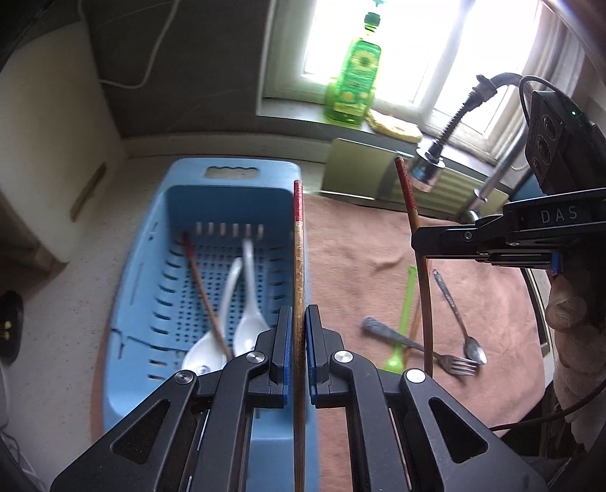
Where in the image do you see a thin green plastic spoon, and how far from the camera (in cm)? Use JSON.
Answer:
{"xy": [403, 315], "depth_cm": 26.2}

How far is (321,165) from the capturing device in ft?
1.49

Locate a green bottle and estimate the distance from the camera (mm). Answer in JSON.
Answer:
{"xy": [353, 87], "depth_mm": 344}

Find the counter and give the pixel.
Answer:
(67,302)

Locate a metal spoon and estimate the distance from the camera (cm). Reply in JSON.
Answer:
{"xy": [458, 315], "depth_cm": 26.9}

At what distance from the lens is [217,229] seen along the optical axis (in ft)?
1.02

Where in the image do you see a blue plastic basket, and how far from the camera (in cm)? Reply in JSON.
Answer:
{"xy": [160, 235], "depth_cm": 24.4}

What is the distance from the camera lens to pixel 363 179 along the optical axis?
1.280ft

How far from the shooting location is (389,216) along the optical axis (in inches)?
14.04

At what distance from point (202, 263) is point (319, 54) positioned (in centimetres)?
48.9

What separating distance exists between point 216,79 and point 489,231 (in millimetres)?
424

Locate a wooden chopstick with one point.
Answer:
[298, 271]

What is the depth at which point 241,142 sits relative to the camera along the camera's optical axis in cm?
40.6

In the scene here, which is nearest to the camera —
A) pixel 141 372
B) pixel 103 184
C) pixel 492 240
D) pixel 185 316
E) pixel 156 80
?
pixel 492 240

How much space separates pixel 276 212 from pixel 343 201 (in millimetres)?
124

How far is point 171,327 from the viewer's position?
230mm

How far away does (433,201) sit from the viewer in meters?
0.43

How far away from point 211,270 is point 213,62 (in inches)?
13.22

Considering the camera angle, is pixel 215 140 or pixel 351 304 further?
pixel 215 140

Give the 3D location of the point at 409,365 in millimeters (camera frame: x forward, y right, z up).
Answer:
(227, 129, -132)

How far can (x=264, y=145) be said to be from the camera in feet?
1.36

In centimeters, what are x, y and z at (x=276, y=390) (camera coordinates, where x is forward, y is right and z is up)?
(6.8, -0.8, -4.6)

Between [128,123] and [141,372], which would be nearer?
[141,372]
